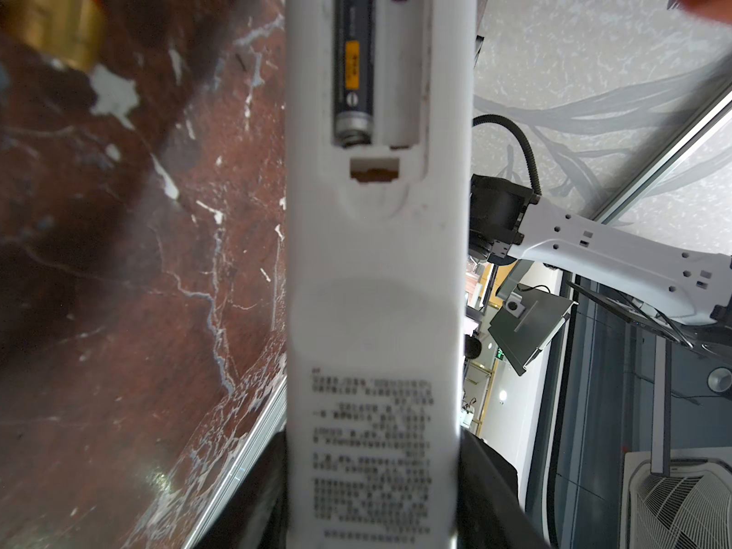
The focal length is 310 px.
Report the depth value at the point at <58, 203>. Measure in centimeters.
6.4

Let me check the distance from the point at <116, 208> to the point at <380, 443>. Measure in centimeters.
8.5

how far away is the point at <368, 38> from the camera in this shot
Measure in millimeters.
73

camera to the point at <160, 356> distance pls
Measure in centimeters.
11.0

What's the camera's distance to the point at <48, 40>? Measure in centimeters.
5.3

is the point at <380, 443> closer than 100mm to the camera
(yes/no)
Yes.

